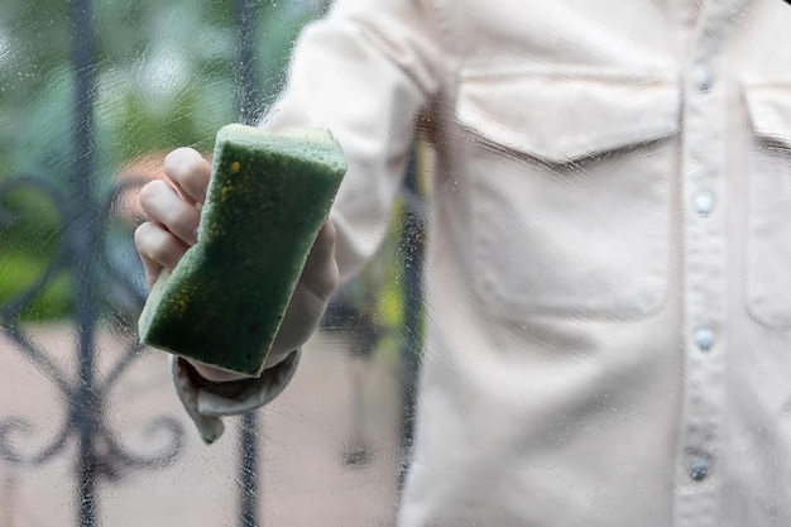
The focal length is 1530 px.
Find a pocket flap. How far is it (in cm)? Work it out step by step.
Pixel: (567, 113)
Edges: (456, 110), (676, 113)
Span in the image = sqrt((676 - 456)^2 + (113 - 110)^2) = 220 px
Physical span: about 12.9 cm
Depth = focal length * physical span / span in the image = 1530 * 12.9 / 220 = 89.7 cm
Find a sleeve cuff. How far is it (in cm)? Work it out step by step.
Pixel: (226, 393)
Edges: (182, 402), (293, 374)
Span in the image = sqrt((293 - 182)^2 + (402 - 374)^2) = 114 px
Physical span: about 6.2 cm
Depth = focal length * physical span / span in the image = 1530 * 6.2 / 114 = 83.2 cm
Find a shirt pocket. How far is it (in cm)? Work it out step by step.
Pixel: (570, 190)
Edges: (557, 73), (583, 316)
Span in the image = sqrt((583 - 557)^2 + (316 - 73)^2) = 244 px
Physical span: about 14.1 cm
Depth = focal length * physical span / span in the image = 1530 * 14.1 / 244 = 88.4 cm
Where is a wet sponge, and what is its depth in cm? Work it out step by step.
Pixel: (245, 248)
Edges: (190, 357), (308, 129)
Span in the image = sqrt((308 - 190)^2 + (357 - 129)^2) = 257 px
Physical span: about 12.1 cm
Depth = focal length * physical span / span in the image = 1530 * 12.1 / 257 = 72.0 cm
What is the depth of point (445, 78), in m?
0.88
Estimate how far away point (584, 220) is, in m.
0.88
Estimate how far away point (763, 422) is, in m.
0.89
